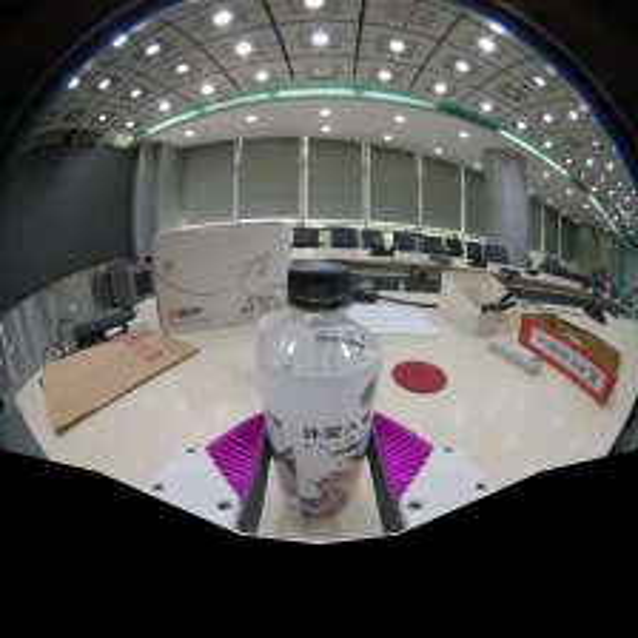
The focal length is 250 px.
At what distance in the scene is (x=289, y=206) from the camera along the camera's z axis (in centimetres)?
474.5

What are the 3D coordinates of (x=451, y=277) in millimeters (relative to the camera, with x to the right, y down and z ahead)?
(356, -109, 605)

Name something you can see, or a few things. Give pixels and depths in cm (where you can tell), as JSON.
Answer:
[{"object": "table", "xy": [200, 414], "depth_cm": 26.8}, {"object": "red coaster", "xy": [422, 374], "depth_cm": 36.1}, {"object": "upright water bottle", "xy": [317, 400]}]

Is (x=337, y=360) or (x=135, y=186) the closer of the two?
(x=337, y=360)

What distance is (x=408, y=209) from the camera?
5.114 meters

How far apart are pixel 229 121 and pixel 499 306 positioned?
4.704 m

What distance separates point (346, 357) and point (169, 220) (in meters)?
5.233

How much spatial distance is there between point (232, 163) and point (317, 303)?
217.93 inches

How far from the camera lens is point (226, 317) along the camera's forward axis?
0.531 metres

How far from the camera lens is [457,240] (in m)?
5.104

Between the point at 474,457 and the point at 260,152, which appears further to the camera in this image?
the point at 260,152

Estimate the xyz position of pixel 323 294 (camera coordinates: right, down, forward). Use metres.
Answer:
(0.001, -0.009, 0.102)

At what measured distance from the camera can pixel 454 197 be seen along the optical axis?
5085 mm

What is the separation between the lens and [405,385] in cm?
33.4

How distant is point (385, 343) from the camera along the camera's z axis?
0.475 m

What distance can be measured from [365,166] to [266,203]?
7.630ft

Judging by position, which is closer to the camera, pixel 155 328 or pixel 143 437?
pixel 143 437

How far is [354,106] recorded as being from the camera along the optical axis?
278.2 centimetres
